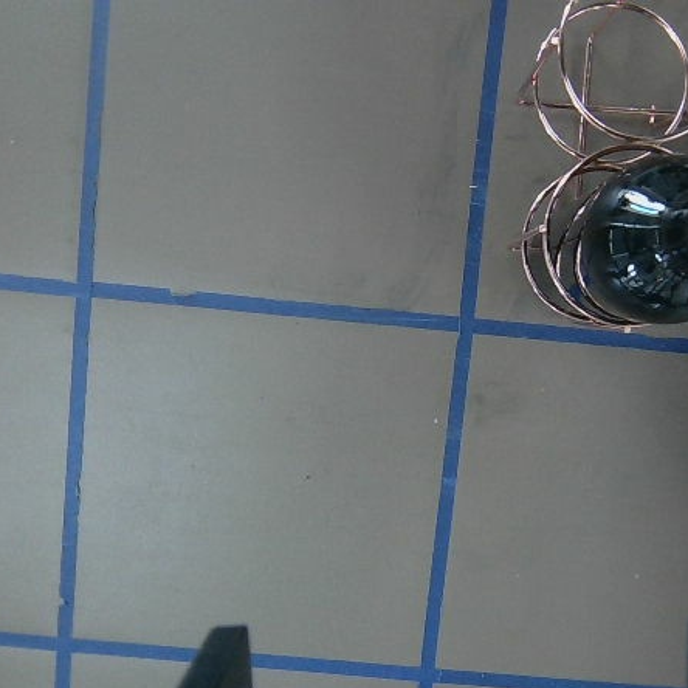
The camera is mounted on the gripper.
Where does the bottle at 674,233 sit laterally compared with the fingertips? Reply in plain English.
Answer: For the bottle at 674,233: 8.7 cm to the right.
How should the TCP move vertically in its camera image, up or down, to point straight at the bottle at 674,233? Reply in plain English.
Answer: Should be up.
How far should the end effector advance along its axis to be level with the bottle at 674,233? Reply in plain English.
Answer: Approx. 12.1 cm.
